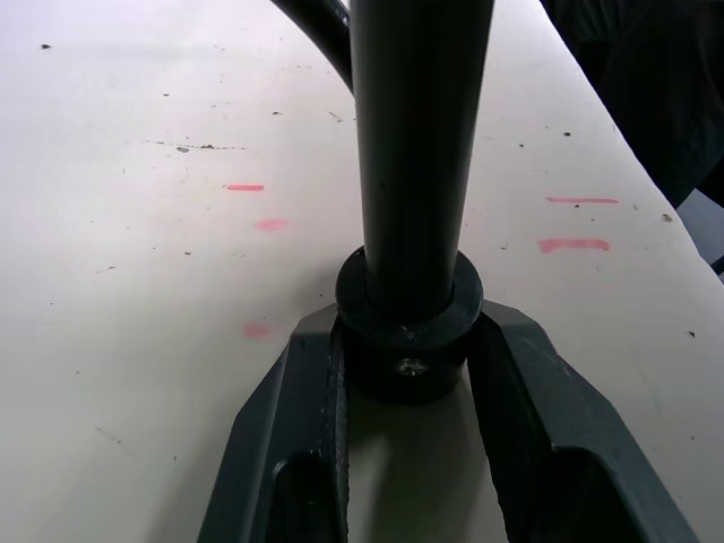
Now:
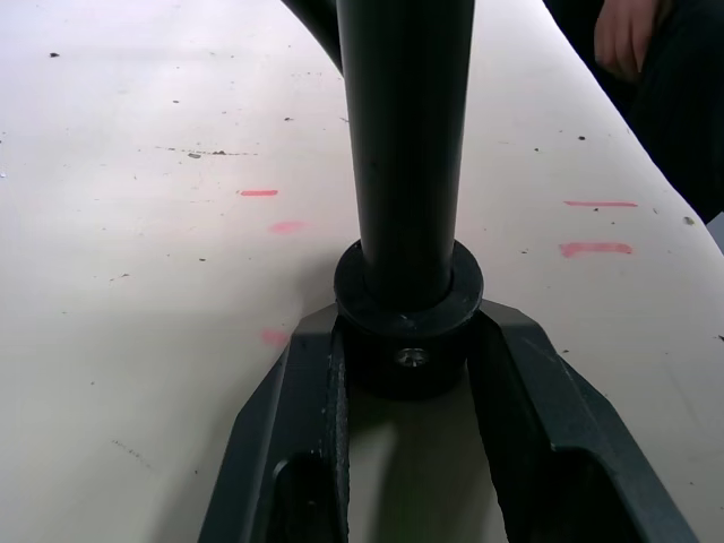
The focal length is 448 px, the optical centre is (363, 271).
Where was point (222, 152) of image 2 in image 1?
[210, 146]
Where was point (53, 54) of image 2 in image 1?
[44, 46]
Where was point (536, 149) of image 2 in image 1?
[521, 145]
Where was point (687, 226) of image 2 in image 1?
[665, 223]
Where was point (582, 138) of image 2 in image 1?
[567, 134]
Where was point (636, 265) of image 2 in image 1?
[613, 261]
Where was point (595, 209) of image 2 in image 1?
[576, 206]
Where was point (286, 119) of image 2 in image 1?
[275, 113]
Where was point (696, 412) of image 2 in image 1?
[661, 404]
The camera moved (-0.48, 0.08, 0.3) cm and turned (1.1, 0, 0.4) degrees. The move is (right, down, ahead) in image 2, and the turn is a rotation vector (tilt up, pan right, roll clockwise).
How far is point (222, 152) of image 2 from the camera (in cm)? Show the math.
Same point in image 1: (210, 146)
Lens distortion: small
Without the rotation = (210, 146) rotated by (-1.1, 0, -0.4) degrees = (210, 156)
Shift in x = 210 - 222 = -12 px
Pixels from centre = 210 - 363 = -153 px
Depth = (focal length * move right - pixels from centre * move ahead) / shift = (448 * (-0.48) - (-153) * 0.3) / (-12) = (-215.04 - (-45.9)) / (-12) = -169.14 / (-12) = 14.1 cm
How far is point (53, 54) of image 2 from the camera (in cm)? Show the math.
Same point in image 1: (44, 46)
Lens distortion: too large to triangulate
Estimated depth ≈ 19.0 cm
